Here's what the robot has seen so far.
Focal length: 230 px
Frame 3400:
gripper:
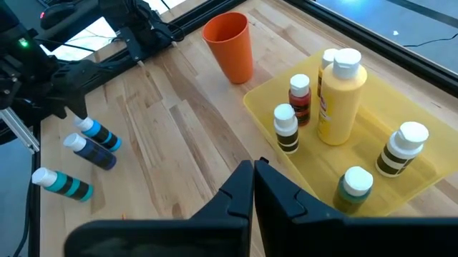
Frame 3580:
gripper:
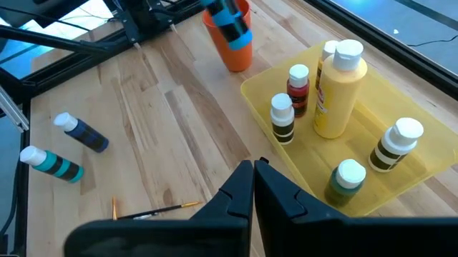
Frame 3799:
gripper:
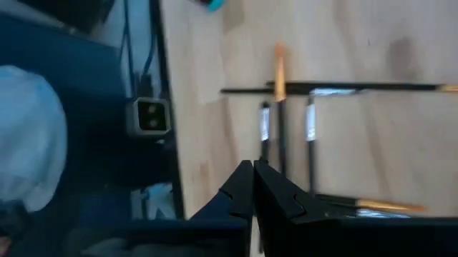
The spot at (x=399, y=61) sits 161mm from the camera.
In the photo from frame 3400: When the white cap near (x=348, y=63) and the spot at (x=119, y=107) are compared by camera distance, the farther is the spot at (x=119, y=107).
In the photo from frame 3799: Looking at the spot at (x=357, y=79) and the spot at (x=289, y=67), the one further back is the spot at (x=289, y=67).
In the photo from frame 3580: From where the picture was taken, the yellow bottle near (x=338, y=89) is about 271mm away.
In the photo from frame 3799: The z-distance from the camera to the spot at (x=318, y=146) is 194mm.
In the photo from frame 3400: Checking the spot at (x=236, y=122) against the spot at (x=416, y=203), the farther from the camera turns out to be the spot at (x=236, y=122).
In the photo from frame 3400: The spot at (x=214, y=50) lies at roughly 421mm from the camera.
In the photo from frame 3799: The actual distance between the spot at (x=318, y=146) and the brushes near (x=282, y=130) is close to 35mm.
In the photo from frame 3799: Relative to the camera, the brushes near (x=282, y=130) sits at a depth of 212mm.
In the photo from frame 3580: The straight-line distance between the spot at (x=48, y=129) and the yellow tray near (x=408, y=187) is 687mm.
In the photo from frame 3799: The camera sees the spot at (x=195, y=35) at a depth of 291mm.
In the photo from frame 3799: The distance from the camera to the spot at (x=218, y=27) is 268mm.
